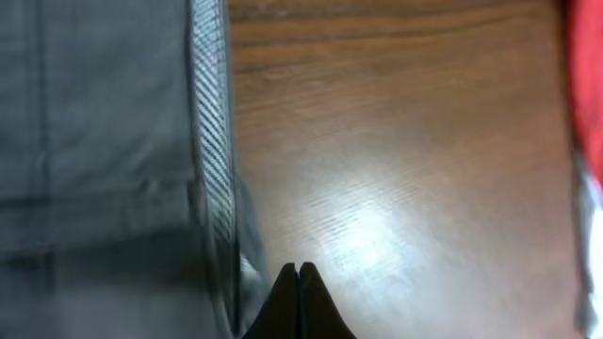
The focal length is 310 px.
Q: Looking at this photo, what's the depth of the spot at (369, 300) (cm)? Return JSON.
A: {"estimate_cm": 15.8}
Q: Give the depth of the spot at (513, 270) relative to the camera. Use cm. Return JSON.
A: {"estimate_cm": 21.4}
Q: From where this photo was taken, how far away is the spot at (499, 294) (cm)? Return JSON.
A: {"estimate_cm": 20.9}
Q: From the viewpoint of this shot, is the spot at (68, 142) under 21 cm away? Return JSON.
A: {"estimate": true}
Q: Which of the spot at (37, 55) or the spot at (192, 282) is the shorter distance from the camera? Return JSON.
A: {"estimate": "spot at (37, 55)"}
